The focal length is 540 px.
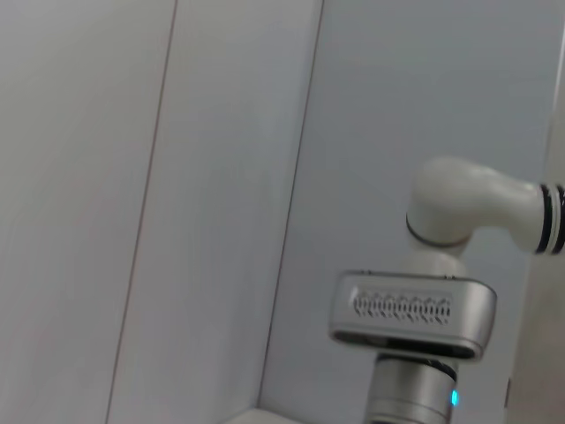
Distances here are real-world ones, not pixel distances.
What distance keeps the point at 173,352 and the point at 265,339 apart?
26.6cm

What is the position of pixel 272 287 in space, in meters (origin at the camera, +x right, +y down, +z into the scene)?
(-0.007, 0.123, 0.901)

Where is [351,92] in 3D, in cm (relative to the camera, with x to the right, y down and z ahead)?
(12.2, -19.9, 87.7)

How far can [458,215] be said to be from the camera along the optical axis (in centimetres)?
53.3

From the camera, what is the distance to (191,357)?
70.9 centimetres

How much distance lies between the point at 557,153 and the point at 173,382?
1.45 m

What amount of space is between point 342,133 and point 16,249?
566 millimetres

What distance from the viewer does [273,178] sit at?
2.748ft

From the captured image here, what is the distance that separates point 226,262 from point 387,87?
1.247ft

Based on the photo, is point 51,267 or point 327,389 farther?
point 327,389

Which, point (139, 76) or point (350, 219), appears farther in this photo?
point (350, 219)

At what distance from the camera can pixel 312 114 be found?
900 mm

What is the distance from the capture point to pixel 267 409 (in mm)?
914

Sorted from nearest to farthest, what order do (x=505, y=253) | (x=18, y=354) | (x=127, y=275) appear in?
(x=18, y=354) → (x=127, y=275) → (x=505, y=253)

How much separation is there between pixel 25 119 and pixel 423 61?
61.1 centimetres

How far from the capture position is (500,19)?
802 mm

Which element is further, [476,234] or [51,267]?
[476,234]

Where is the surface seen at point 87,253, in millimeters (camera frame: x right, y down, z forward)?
(-179, 37, 512)

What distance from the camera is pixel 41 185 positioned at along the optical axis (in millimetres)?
455

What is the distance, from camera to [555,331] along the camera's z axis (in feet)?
6.09

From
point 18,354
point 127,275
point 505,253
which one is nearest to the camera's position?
point 18,354

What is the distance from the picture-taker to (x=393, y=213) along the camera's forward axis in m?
0.85

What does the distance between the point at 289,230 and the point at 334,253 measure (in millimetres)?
86
